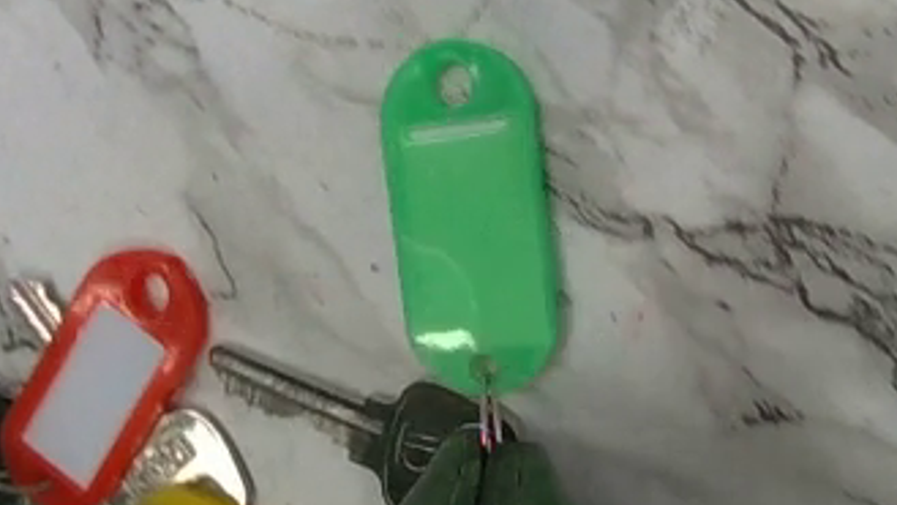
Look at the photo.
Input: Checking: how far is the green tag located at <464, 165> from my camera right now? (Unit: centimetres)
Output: around 14.4 centimetres
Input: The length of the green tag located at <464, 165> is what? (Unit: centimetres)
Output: around 4.8 centimetres
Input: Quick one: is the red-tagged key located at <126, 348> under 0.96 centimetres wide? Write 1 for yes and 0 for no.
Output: 0
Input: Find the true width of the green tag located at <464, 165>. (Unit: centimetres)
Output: around 2.1 centimetres
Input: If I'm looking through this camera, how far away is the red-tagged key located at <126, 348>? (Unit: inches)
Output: around 6.7 inches
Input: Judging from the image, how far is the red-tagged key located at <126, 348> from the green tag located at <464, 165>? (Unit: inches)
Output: around 2.6 inches
